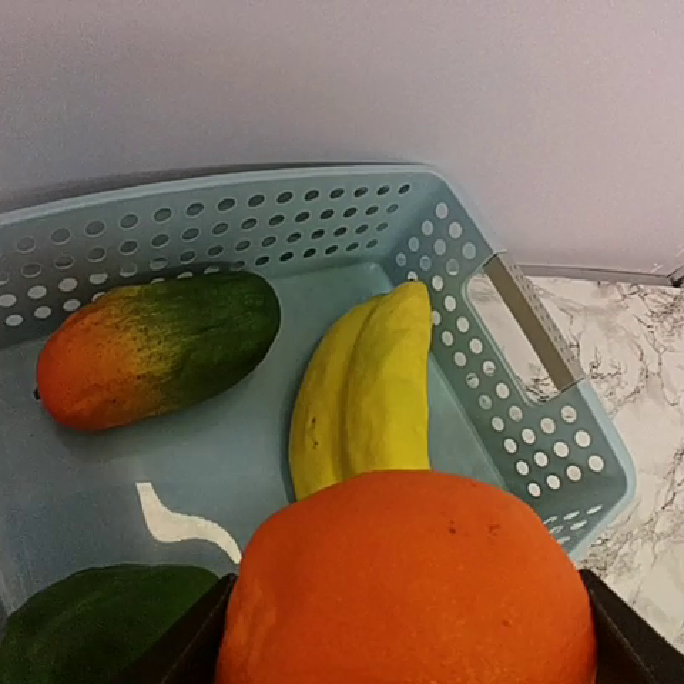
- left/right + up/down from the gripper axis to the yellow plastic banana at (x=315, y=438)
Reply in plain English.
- It's 4 cm to the left and 4 cm down.
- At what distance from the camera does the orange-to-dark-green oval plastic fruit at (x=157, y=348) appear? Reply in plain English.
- Its depth is about 17 cm.
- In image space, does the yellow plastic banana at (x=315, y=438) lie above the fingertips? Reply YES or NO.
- YES.
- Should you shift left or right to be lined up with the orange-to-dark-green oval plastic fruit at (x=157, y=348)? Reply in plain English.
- Looks like left.
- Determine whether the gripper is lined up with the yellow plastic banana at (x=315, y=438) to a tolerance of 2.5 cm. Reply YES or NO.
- NO
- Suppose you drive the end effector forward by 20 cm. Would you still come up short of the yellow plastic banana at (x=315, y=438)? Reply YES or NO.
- NO
